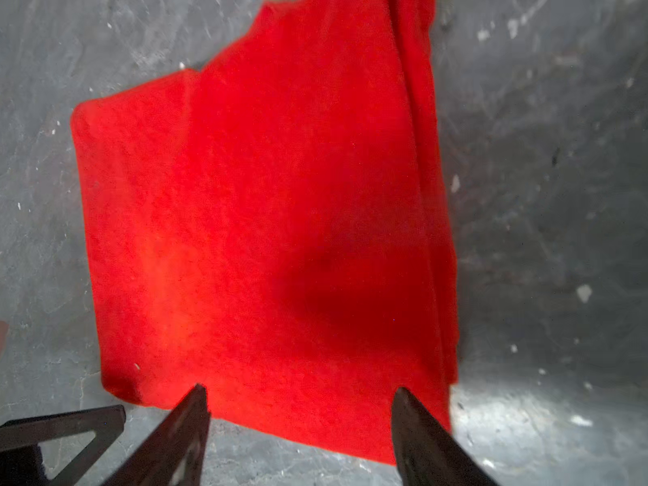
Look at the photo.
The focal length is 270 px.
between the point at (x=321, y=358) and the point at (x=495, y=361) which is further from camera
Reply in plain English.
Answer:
It would be the point at (x=321, y=358).
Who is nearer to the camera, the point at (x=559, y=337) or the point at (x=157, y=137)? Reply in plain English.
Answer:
That would be the point at (x=559, y=337).
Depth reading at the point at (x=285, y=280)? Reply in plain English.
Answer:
About 15.2 cm from the camera.
